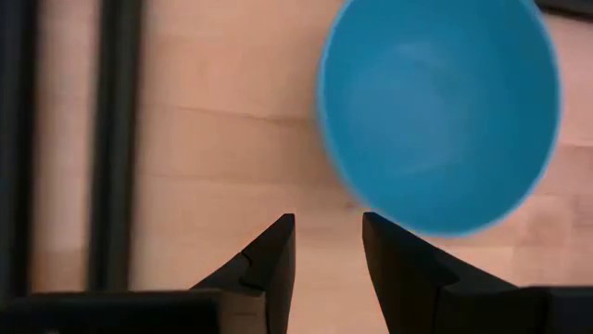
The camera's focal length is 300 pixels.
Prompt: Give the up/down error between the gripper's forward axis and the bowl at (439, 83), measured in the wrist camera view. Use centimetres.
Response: Jog 4.0 centimetres up.

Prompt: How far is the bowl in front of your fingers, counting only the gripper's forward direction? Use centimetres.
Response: 14.2 centimetres forward.

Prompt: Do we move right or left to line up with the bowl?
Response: Right, that's it.

